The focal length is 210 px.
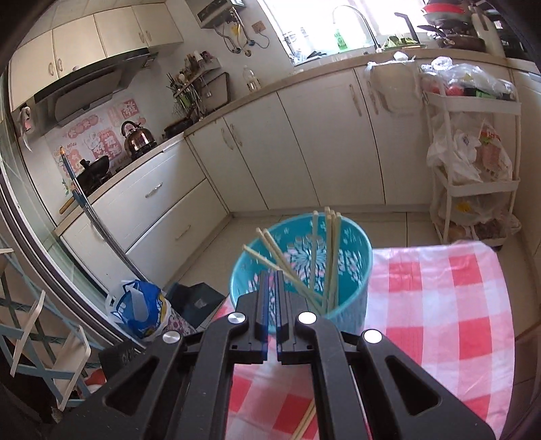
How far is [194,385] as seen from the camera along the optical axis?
0.141 ft

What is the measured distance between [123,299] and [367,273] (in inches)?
38.30

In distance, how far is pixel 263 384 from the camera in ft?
0.760

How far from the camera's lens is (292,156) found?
1.029m

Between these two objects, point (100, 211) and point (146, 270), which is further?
point (146, 270)

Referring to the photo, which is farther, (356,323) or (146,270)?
(146,270)

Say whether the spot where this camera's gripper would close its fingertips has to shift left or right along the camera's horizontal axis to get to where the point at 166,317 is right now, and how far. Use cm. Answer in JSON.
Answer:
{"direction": "left", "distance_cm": 40.9}

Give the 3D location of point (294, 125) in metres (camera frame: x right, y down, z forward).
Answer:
(0.105, -0.481, 0.903)

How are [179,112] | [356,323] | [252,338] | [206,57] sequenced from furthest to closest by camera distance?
[179,112] → [206,57] → [356,323] → [252,338]

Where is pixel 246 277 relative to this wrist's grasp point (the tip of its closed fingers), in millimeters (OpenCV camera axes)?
(-28, 14, 79)

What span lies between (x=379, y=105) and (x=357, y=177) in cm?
37.5

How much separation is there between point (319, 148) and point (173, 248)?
104.5 centimetres

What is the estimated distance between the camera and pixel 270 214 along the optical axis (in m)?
1.414

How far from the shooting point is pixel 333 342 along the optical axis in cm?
6.4

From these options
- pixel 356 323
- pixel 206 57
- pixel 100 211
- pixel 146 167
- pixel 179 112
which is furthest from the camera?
pixel 179 112

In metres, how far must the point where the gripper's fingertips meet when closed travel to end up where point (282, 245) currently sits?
0.115

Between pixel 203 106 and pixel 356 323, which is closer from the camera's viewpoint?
pixel 356 323

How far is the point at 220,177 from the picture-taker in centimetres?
138.3

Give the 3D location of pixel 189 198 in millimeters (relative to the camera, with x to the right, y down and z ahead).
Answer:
(-561, -194, 1316)

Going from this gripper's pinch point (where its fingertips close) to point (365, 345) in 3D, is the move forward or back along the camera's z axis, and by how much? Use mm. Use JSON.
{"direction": "back", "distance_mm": 69}

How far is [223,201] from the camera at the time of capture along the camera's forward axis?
1.549m

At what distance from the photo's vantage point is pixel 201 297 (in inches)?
40.54

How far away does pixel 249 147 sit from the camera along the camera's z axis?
111.0 cm

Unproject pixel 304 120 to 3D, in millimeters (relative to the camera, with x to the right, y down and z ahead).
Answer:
(146, -491, 860)

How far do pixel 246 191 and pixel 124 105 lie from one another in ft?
4.519

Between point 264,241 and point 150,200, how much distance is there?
1.148 meters

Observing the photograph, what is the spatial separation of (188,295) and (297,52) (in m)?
1.659
